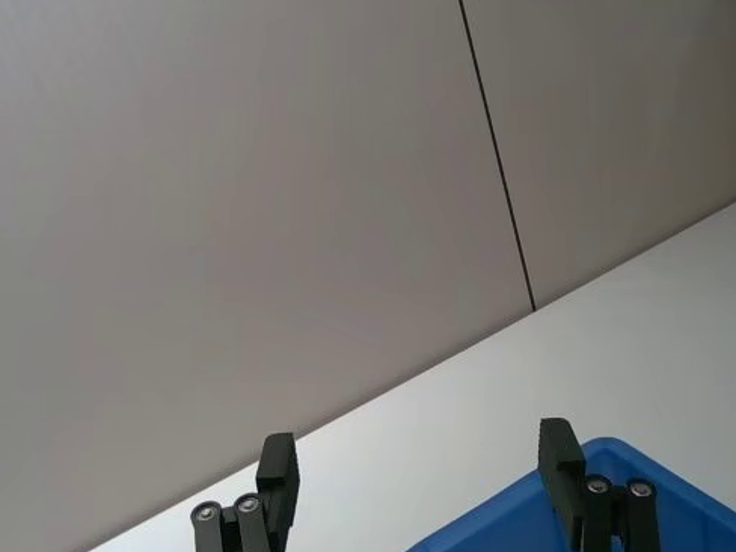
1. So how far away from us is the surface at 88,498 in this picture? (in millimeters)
About 490 millimeters
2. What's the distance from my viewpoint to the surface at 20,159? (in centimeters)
About 42.6 centimeters
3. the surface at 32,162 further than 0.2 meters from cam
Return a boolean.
True
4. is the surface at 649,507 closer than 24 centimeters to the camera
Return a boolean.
True
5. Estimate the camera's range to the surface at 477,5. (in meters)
About 0.550 meters
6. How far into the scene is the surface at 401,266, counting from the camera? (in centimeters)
About 57.3 centimeters
